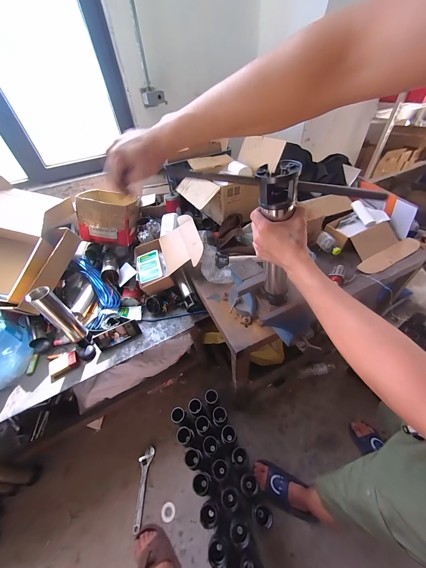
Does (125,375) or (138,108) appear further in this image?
(138,108)

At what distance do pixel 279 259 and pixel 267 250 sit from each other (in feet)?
0.101

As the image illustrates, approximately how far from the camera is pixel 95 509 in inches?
37.11

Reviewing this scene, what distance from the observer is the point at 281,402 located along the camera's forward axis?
46.27 inches

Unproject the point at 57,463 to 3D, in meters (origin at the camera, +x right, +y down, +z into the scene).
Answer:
(-0.863, 0.996, 1.134)

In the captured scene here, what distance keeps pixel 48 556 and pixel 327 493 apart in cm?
122.1

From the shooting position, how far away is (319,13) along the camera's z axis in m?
1.344

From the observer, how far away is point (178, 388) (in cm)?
124.7

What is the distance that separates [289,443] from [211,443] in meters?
0.447

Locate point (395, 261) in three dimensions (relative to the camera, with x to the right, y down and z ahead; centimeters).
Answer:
(75.9, -9.4, 85.1)

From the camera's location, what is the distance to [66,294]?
956 millimetres

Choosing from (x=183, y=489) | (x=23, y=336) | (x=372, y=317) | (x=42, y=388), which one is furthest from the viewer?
(x=183, y=489)

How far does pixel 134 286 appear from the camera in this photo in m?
0.922

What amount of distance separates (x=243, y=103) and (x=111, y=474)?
154.0cm

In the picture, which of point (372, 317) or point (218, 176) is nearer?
point (372, 317)

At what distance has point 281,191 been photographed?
364mm

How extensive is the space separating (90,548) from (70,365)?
77.9 centimetres

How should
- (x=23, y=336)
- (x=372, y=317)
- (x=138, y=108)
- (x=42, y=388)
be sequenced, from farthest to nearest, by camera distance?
(x=138, y=108) → (x=23, y=336) → (x=42, y=388) → (x=372, y=317)

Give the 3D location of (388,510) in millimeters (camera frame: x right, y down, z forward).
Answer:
(334, 430, 389)

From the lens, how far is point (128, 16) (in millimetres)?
1035

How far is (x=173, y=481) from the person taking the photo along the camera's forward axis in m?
0.968

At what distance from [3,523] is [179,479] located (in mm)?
865

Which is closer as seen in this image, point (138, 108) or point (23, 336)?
point (23, 336)
